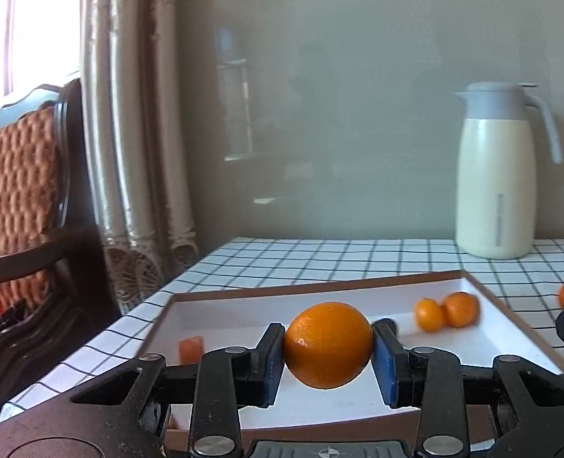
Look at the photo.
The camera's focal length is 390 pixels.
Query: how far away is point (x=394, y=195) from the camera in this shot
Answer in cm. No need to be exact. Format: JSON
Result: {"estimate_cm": 70}
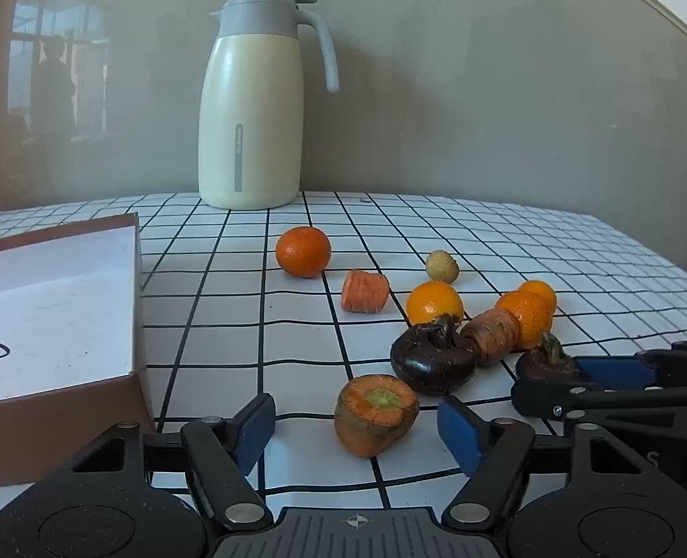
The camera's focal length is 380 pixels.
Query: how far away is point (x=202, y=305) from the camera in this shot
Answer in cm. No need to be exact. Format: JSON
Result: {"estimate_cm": 26}
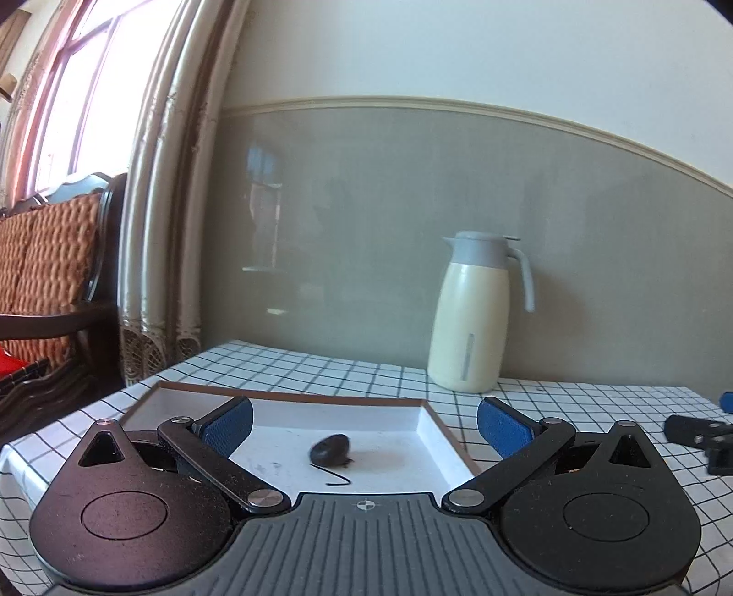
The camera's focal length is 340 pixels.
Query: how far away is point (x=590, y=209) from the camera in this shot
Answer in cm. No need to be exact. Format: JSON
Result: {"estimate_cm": 61}
